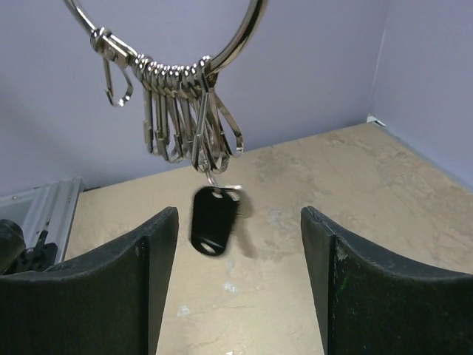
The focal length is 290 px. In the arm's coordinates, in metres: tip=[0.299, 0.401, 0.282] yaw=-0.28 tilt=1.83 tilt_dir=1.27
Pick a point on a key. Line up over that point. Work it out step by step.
Key: at (217, 223)
Going straight down, the gripper lands: below the image
Offset right in the image ≈ -0.013 m
Offset up in the image ≈ 0.005 m
Image right, in the arm's axes = (cos(yaw), sin(yaw)) = (cos(-0.28), sin(-0.28)) = (0.961, -0.276)
Image up, in the arm's axes = (-sin(yaw), cos(yaw)) = (0.276, 0.961)
Move = offset right × image right + offset up × image up = -0.013 × (0.961, -0.276) + 0.005 × (0.276, 0.961) = (-0.011, 0.008) m
Target = tip + move = (0.299, 0.401) + (-0.011, 0.008) = (0.288, 0.409) m
Length of the move = √((-0.011)² + 0.008²) = 0.014 m
Already lined up (within 0.02 m)? 0.014 < 0.02, so yes
